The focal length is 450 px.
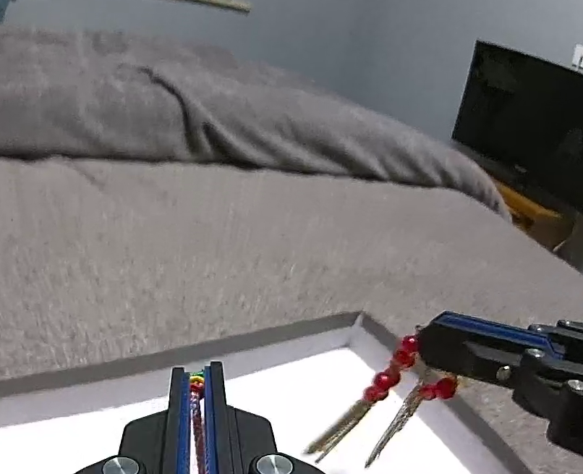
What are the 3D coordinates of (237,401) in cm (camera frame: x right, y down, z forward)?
(-3.1, 10.3, 26.5)

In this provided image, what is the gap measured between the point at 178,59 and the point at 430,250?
2.707 feet

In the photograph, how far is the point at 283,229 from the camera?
0.524 m

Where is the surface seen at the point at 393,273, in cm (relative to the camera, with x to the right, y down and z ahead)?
(11.5, 4.0, 49.3)

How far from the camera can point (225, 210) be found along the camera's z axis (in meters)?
0.532

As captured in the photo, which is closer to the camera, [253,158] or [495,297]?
[495,297]

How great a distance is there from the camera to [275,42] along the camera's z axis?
2.328m

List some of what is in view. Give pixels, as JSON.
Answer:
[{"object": "pink cord bracelet", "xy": [199, 422]}]

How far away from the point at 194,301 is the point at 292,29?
2331 mm

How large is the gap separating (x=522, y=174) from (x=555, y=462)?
4.684 feet

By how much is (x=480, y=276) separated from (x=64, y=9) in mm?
2050

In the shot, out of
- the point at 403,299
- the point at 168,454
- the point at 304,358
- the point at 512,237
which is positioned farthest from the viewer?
the point at 512,237

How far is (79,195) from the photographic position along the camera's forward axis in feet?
1.551

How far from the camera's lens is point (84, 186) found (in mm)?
497

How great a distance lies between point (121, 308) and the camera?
31.9cm

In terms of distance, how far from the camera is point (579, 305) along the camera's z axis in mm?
570

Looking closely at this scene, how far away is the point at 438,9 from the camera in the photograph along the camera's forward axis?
6.475 ft

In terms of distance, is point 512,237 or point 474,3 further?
point 474,3
